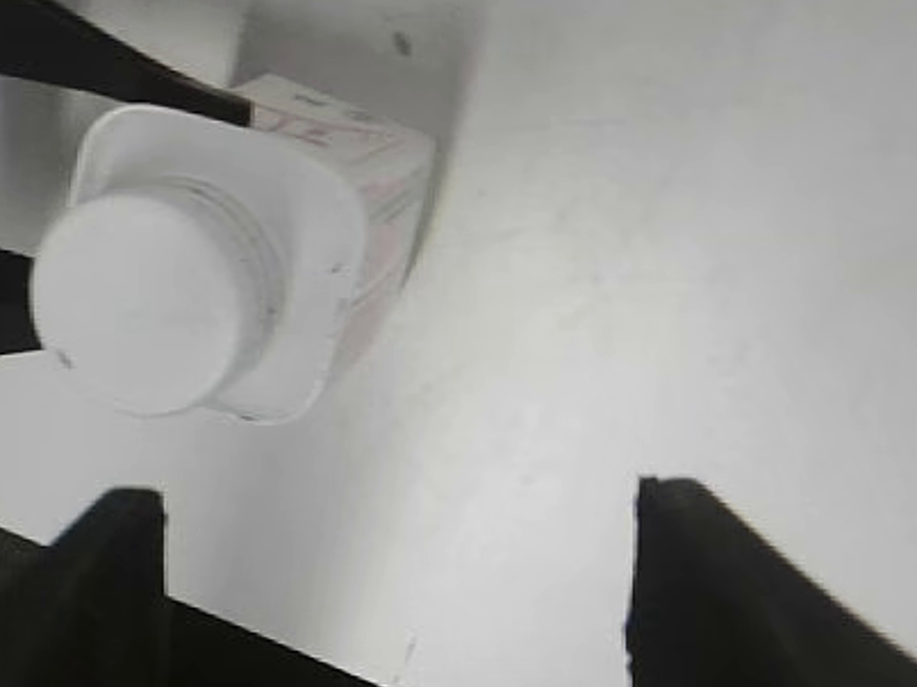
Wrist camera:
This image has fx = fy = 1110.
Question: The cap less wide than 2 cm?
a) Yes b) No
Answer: b) No

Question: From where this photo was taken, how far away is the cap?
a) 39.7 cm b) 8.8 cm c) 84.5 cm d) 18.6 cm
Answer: d) 18.6 cm

